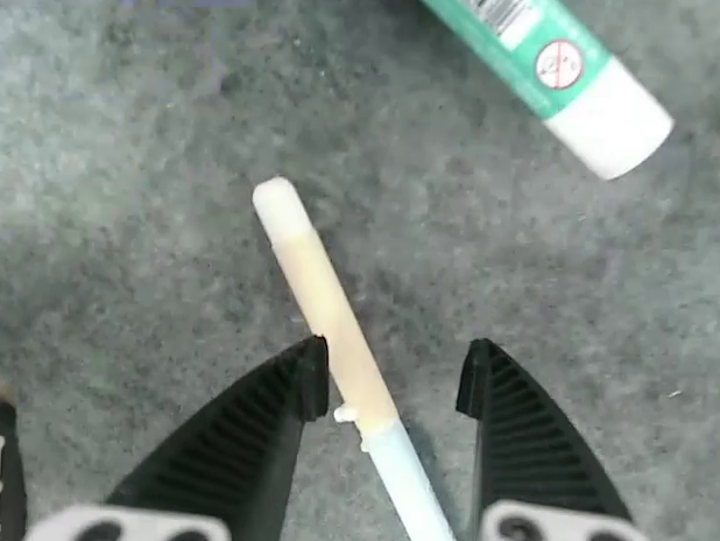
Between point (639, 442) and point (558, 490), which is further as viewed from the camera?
point (639, 442)

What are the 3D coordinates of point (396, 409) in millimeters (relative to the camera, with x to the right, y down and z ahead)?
(11, 41, 153)

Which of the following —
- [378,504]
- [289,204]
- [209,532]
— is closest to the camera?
[209,532]

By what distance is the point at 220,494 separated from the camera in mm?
83

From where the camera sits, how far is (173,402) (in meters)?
0.156

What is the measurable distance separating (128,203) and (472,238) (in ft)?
0.306

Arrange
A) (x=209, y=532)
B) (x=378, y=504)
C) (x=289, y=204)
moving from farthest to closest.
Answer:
(x=378, y=504) → (x=289, y=204) → (x=209, y=532)

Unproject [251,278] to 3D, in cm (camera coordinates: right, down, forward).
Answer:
(-3.0, 0.2, 14.6)

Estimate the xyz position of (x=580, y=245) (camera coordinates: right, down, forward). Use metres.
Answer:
(0.059, -0.007, 0.140)

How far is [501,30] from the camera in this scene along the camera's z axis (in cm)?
11.3

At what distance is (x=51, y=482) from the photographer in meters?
0.164

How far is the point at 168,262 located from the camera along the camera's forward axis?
14.7cm

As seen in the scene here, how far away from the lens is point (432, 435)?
154mm

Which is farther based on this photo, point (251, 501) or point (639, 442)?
point (639, 442)

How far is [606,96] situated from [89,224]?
13.4 cm

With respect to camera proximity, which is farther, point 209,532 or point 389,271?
point 389,271

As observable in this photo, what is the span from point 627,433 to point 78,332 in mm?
160

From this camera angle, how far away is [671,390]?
14.8cm

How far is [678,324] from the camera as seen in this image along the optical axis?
144 millimetres

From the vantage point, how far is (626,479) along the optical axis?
0.154 meters

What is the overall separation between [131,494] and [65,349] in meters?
0.090

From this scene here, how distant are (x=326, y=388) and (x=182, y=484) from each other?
45 millimetres

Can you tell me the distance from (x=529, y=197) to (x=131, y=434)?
133 mm
